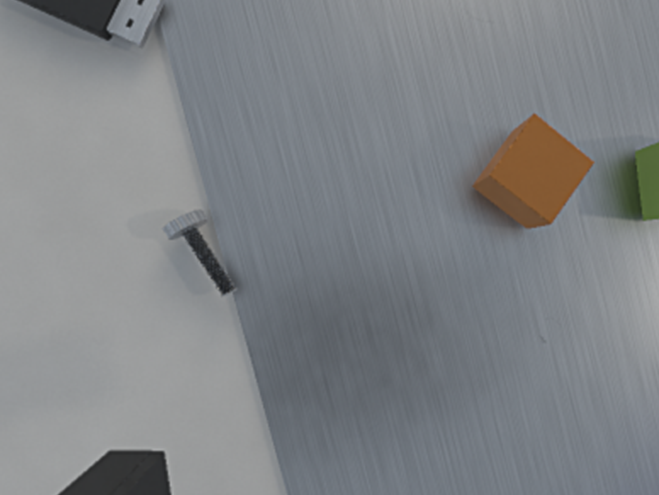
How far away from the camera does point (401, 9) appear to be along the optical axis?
0.23m

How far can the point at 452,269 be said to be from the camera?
0.726 ft

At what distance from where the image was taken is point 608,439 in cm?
21.6

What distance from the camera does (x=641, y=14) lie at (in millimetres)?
221

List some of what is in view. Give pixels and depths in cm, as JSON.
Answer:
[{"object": "cube", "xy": [534, 174], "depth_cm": 19.2}, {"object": "bolt", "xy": [199, 247], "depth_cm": 21.6}]

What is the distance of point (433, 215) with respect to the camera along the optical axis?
22.2 centimetres

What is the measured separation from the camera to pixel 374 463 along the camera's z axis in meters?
0.22
